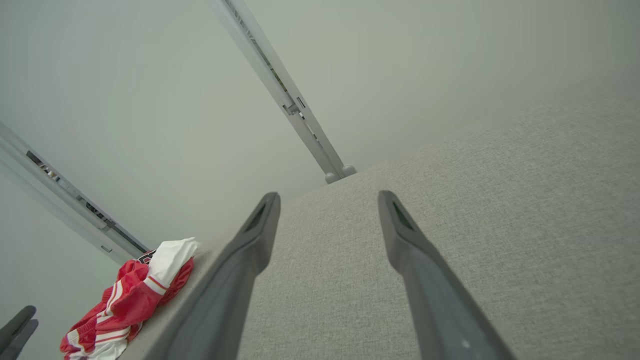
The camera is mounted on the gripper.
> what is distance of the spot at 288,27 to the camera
approx. 62.0 cm
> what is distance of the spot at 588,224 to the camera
approx. 18.3 cm
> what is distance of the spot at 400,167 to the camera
approx. 39.4 cm
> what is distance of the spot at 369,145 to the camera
approx. 76.5 cm
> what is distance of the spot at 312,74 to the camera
approx. 67.3 cm
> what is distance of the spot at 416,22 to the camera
approx. 57.8 cm
